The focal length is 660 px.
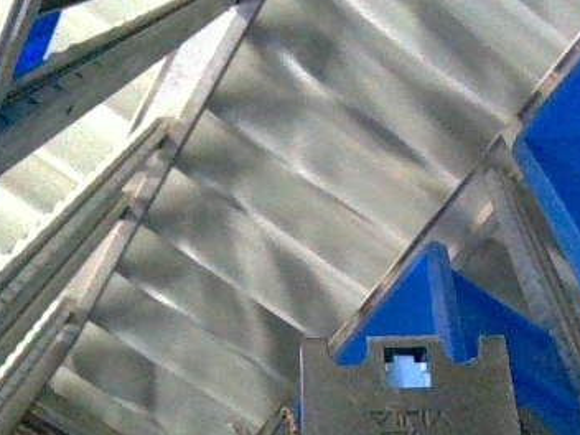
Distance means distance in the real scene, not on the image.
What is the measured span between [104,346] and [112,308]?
9.2 cm

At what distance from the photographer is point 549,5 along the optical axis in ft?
3.105

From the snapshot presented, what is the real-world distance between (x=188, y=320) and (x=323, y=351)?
1199 mm

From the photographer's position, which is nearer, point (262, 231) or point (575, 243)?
point (575, 243)

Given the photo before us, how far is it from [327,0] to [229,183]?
337 millimetres

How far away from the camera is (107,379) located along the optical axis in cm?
134.0

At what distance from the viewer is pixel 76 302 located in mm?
1243

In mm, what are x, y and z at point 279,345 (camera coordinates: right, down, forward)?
(-20, 245, 1244)

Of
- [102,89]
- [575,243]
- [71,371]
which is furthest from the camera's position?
[71,371]

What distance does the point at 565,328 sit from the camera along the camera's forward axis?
23.70 inches

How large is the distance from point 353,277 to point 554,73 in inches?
18.60

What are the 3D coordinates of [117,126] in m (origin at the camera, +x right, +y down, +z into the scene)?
(-0.283, -0.148, 1.143)

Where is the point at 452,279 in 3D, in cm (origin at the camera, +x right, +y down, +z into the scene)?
(14.2, 5.4, 56.3)

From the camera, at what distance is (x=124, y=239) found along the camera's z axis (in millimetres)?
1183

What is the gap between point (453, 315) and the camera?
479mm

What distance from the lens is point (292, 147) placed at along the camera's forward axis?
3.624 feet

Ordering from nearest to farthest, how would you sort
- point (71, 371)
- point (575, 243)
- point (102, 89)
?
point (575, 243) → point (102, 89) → point (71, 371)

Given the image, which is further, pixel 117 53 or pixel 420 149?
pixel 420 149

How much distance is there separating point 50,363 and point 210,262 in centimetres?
34.6

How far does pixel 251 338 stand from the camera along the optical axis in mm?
1250

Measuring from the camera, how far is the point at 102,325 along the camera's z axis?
1.295 metres

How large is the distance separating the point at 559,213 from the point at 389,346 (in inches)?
14.04

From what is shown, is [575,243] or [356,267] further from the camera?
[356,267]
